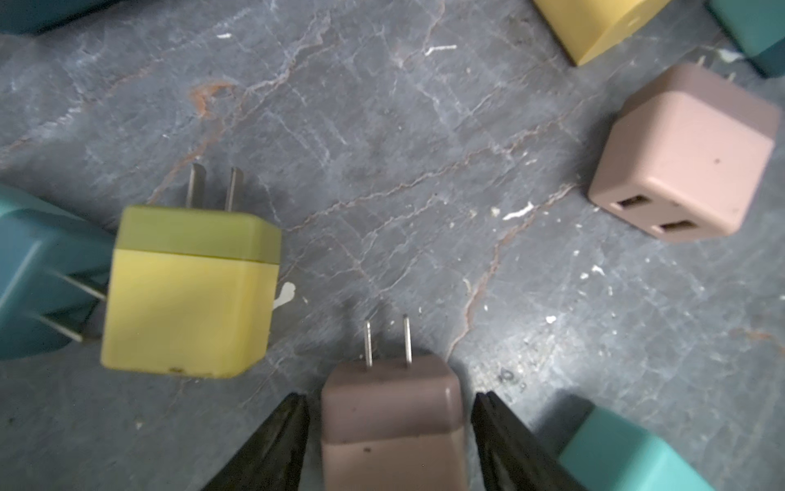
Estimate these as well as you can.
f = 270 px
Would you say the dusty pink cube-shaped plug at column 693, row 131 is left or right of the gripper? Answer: right
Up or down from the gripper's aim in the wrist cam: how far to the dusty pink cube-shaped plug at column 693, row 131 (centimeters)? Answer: 7.9 up
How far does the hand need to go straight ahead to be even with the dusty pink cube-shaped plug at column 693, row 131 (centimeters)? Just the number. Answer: 3.5
